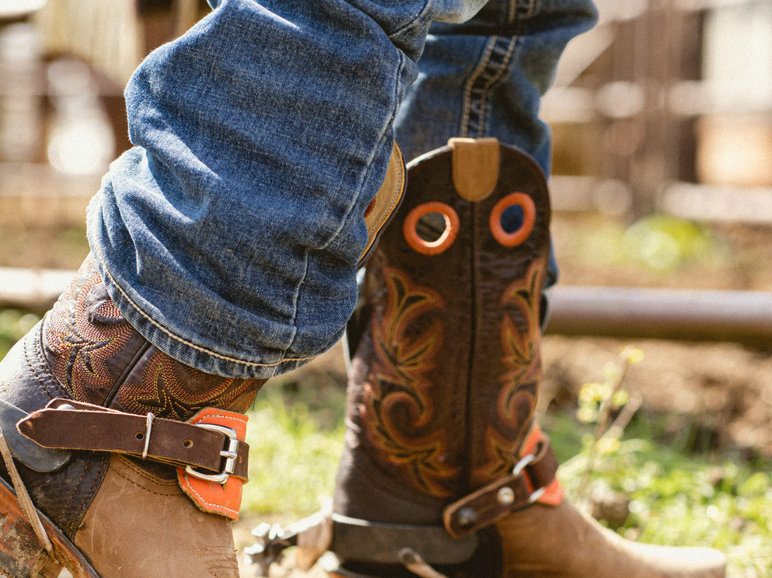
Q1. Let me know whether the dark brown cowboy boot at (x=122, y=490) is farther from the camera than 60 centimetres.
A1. Yes

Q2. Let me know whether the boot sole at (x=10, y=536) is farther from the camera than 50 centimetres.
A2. Yes

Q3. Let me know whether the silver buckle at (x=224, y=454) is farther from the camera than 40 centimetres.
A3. Yes

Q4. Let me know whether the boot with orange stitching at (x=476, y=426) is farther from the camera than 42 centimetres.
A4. Yes

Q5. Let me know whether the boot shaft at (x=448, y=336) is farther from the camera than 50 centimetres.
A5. Yes

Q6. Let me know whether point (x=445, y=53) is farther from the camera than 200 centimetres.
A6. No

